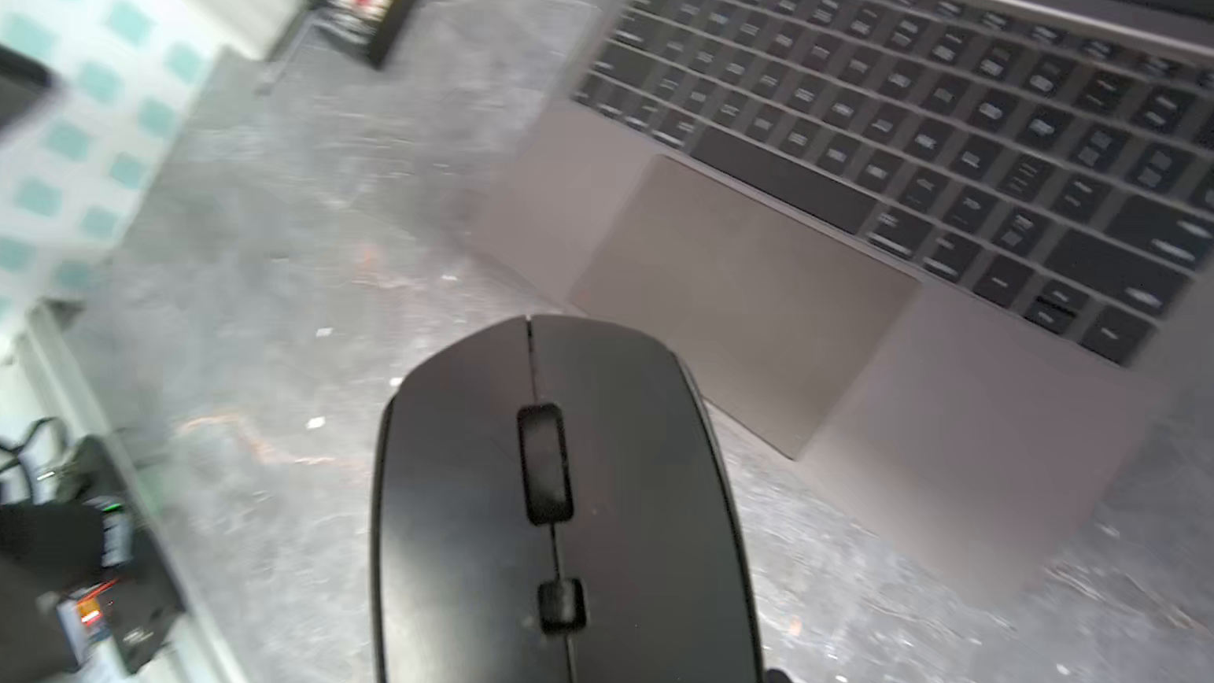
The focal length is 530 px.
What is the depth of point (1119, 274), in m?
0.19
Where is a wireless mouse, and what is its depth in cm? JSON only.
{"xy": [572, 671], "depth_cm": 7.4}
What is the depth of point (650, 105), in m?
0.28
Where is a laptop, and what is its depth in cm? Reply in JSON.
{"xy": [945, 195], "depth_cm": 21.8}
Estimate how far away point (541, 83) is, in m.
0.32
